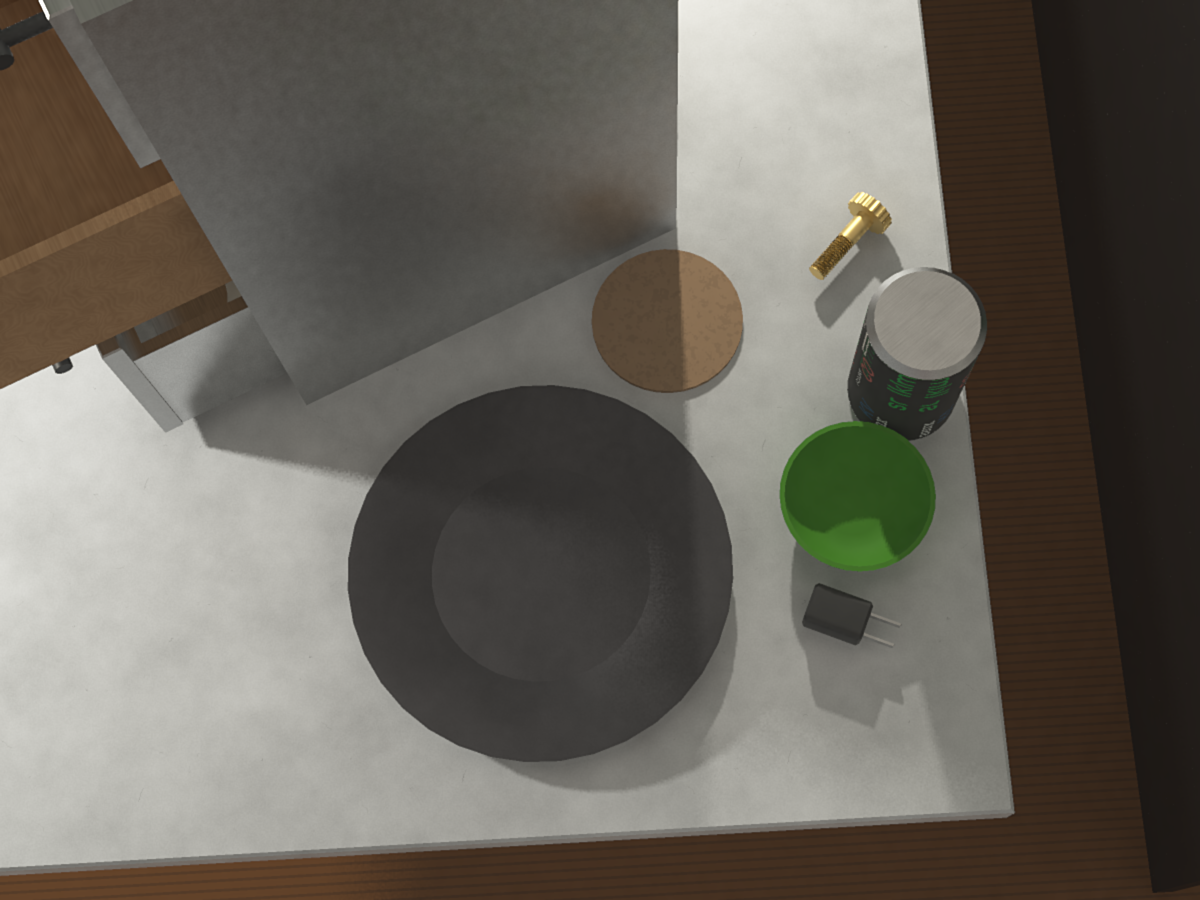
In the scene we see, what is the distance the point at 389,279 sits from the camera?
104.7 cm

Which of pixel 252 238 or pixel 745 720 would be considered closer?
pixel 252 238

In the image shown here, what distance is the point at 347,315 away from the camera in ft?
3.491

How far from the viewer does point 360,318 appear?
1.076 meters

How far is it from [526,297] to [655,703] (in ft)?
0.876

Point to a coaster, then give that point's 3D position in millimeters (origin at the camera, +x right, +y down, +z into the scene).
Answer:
(667, 321), at (42, -79, 1158)

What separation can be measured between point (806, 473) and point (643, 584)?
11.7 centimetres

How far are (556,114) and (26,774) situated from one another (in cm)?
49.5

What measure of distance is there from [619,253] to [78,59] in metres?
0.469

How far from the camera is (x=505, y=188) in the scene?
1013 mm

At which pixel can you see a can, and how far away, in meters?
(916,351), 1.022 meters

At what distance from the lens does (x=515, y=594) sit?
3.646ft

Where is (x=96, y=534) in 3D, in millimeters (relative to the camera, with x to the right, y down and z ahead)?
(-304, 51, 1135)

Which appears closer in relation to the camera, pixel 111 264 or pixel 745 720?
pixel 111 264

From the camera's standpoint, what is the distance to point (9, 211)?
1.018 metres

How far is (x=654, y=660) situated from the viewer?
42.92 inches

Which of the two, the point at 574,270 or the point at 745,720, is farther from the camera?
the point at 574,270

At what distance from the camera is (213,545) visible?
1.131 metres

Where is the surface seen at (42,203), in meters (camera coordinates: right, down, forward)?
(-0.302, -0.134, 1.018)
